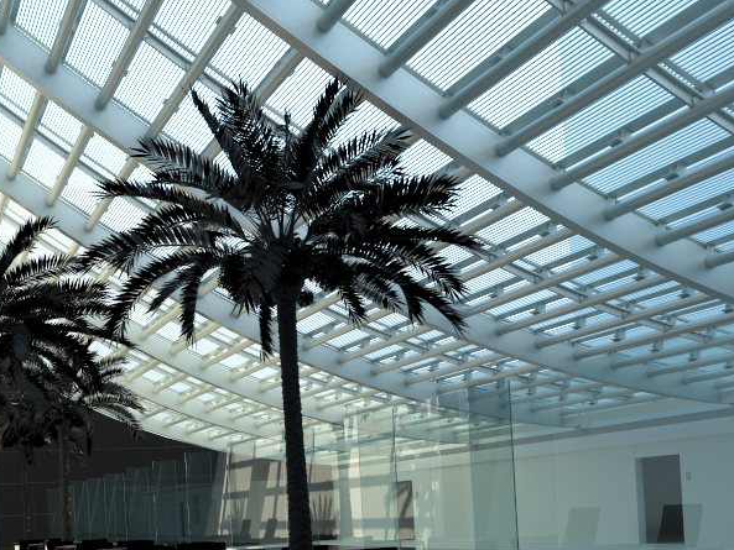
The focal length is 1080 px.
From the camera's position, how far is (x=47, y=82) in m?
19.3

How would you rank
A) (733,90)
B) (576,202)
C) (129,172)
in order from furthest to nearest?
1. (129,172)
2. (576,202)
3. (733,90)

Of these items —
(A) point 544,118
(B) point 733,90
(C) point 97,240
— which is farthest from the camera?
(C) point 97,240

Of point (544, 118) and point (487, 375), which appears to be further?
point (487, 375)

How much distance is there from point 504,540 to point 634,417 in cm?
231

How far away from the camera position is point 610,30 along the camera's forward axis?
41.4 feet

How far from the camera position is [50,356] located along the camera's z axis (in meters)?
19.2

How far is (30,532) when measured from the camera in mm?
37715

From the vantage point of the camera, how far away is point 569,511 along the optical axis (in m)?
10.2

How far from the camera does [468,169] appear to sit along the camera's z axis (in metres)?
16.0

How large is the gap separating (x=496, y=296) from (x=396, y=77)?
6502 mm

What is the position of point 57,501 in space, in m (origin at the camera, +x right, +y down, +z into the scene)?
(-11.38, 8.21, 38.92)

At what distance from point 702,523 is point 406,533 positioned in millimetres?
5459

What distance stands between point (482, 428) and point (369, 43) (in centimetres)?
611

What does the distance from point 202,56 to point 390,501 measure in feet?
23.3

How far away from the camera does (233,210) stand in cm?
2012

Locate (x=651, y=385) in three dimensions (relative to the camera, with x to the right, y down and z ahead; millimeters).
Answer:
(2445, 935, 9246)

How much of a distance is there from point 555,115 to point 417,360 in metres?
11.7

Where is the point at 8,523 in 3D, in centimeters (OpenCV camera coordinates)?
(-1374, 939, 4039)

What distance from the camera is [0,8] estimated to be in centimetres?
1834

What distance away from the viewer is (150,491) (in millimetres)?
26102

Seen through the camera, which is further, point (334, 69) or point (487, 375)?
point (487, 375)

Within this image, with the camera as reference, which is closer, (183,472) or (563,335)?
(563,335)
